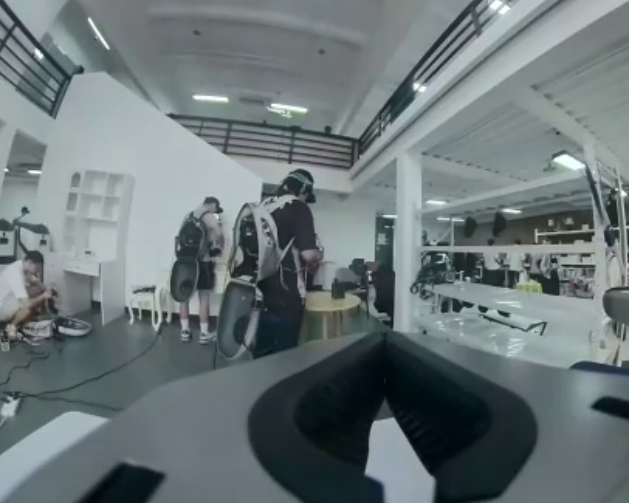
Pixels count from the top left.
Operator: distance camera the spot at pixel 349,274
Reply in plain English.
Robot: The spot at pixel 349,274 sits 13.2ft from the camera.
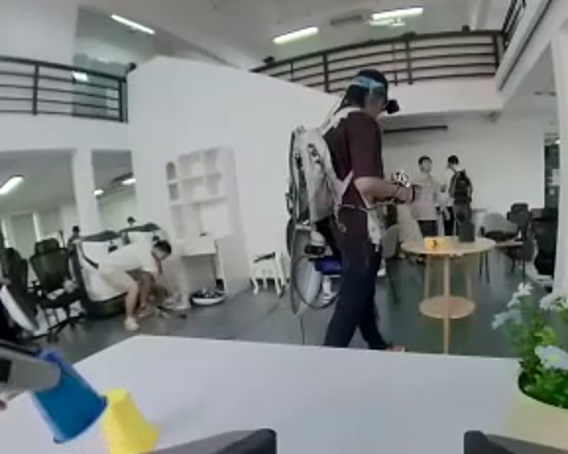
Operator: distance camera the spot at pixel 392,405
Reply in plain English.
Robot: The spot at pixel 392,405 sits 1.1ft from the camera.
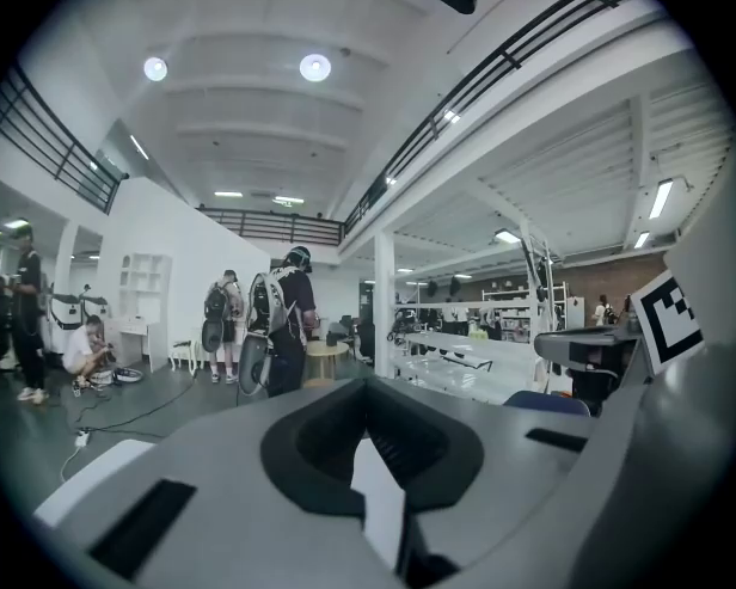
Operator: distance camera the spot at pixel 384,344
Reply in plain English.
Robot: The spot at pixel 384,344 sits 9.1ft from the camera.
